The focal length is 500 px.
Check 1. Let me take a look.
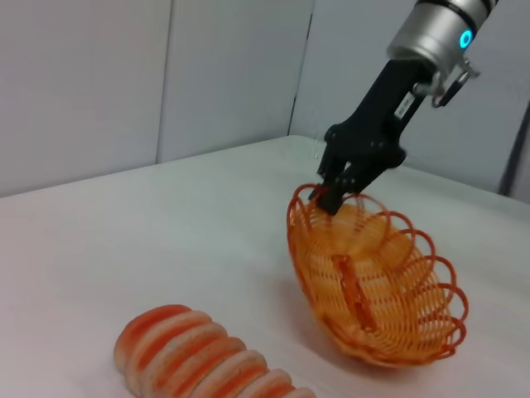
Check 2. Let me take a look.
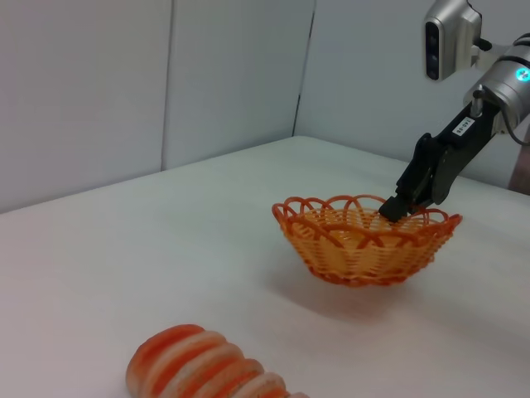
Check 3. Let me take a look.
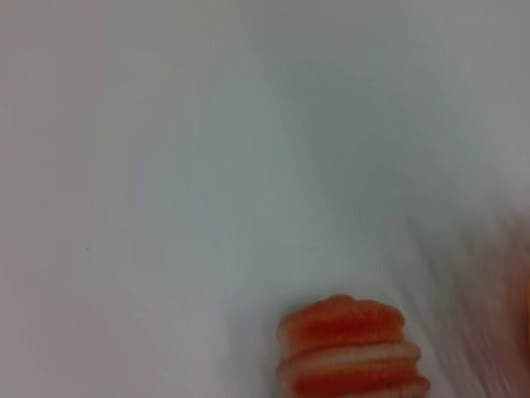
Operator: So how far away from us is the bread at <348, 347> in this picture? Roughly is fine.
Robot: The bread at <348, 347> sits about 20 cm away.
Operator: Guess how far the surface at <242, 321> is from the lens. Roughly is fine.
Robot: The surface at <242, 321> sits about 23 cm away.
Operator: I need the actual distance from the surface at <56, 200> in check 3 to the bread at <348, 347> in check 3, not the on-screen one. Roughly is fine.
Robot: About 14 cm apart.
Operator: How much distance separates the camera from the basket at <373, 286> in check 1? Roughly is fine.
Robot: Looks like 40 cm.
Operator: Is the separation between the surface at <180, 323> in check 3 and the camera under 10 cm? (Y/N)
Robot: N
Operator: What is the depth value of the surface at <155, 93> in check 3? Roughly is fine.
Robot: Its depth is about 27 cm.
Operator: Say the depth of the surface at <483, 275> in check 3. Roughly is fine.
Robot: Somewhere near 27 cm.
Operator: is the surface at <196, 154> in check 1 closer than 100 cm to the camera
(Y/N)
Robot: Y
